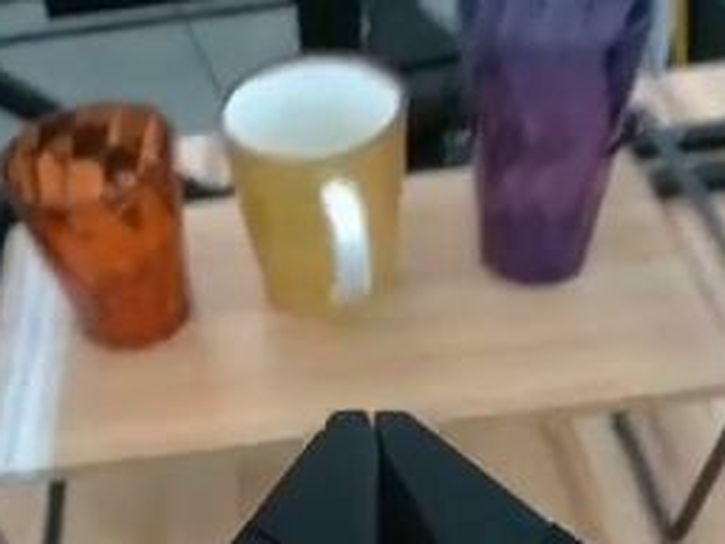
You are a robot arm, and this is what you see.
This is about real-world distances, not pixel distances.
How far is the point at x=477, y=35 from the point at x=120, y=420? 10.6 inches
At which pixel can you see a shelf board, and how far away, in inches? x=361, y=364, 19.8 inches
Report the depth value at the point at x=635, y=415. 25.5 inches
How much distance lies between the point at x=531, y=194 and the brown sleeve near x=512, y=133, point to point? brown sleeve not visible
